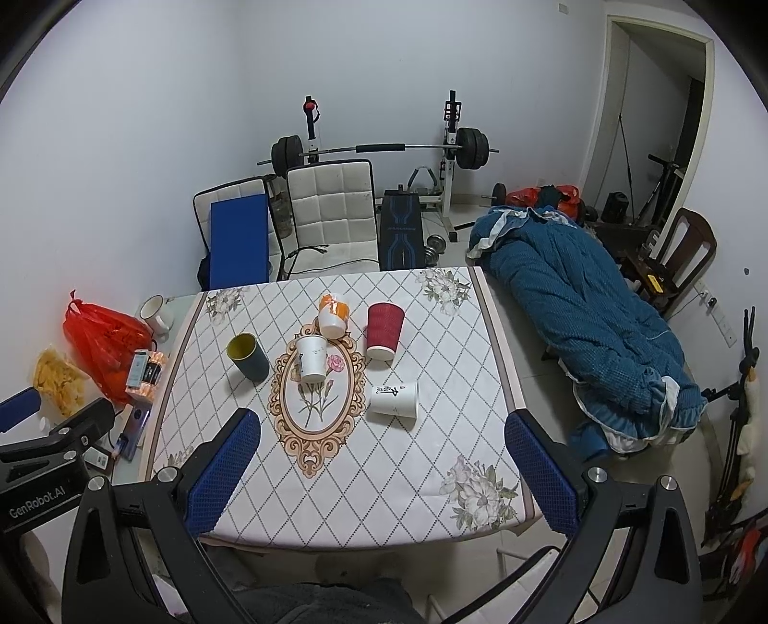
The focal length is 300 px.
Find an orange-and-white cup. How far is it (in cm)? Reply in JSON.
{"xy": [333, 315], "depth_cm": 67.7}
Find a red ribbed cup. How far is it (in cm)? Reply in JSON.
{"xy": [382, 330], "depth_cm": 64.5}
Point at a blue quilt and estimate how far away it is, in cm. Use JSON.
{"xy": [583, 317], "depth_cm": 112.8}
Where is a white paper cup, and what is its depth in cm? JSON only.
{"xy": [312, 358], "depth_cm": 61.4}
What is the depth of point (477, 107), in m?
1.75
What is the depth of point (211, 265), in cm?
121.4
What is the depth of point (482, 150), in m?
1.70
